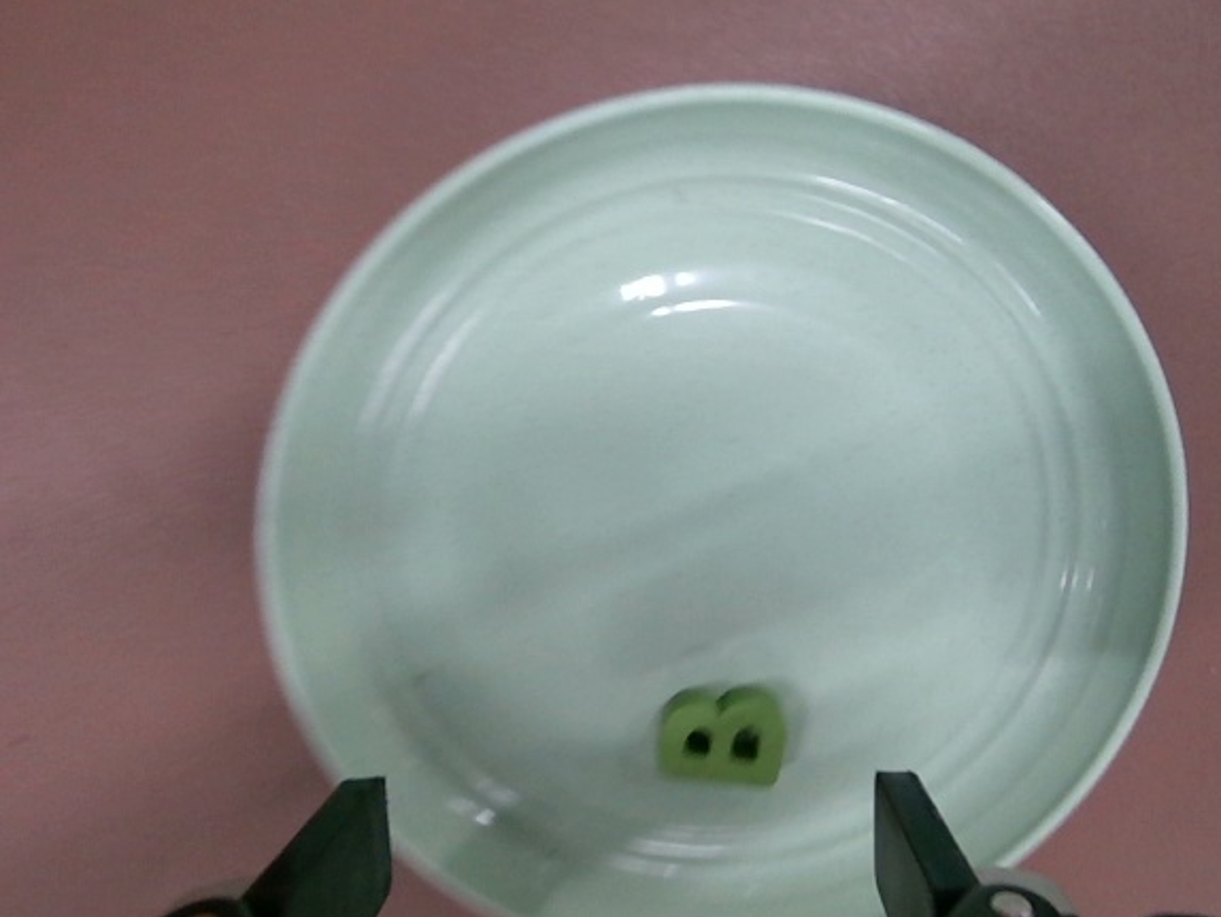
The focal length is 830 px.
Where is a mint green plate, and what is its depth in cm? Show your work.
Location: (734, 384)
Edges: (320, 752), (1122, 294)
Size in the image = √((1122 - 320)² + (752 - 294)²) = 924 px
Real size ≈ 19.5 cm
Distance = focal length × real size / size in the image = 830 × 19.5 / 924 = 17.5 cm
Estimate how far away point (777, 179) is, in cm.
17.3
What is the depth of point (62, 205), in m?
0.18
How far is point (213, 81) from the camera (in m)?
0.17
